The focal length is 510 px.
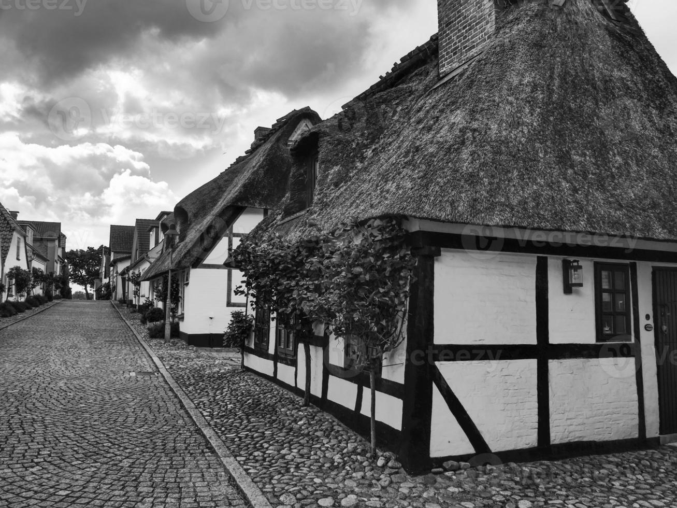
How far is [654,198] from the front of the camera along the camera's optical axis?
618 centimetres

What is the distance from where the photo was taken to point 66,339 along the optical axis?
55.9 ft

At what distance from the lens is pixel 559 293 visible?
6141mm

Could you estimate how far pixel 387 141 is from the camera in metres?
8.58

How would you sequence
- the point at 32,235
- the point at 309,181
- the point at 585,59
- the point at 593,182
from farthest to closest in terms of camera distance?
the point at 32,235 → the point at 309,181 → the point at 585,59 → the point at 593,182

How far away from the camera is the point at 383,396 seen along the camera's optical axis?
19.8ft

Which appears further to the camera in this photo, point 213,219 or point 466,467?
point 213,219

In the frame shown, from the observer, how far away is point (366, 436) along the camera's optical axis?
6.46 m

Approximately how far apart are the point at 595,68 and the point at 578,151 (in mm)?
1992

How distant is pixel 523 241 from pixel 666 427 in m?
3.26

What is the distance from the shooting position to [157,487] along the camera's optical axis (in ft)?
16.1

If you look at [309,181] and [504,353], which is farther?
[309,181]

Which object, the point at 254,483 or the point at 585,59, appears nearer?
the point at 254,483

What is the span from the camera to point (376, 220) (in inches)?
232

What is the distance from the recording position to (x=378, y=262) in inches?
219

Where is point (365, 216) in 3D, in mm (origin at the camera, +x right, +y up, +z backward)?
(319, 431, -5914)

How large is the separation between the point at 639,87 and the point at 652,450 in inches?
203

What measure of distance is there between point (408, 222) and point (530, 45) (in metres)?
3.54

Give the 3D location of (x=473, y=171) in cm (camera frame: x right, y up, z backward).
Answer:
(151, 92, -570)

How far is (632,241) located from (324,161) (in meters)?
5.32

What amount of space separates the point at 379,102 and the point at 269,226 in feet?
12.4

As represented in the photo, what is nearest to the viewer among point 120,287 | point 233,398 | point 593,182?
point 593,182

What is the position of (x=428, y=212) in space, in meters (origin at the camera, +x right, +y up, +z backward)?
(0.94, 0.43, -5.30)
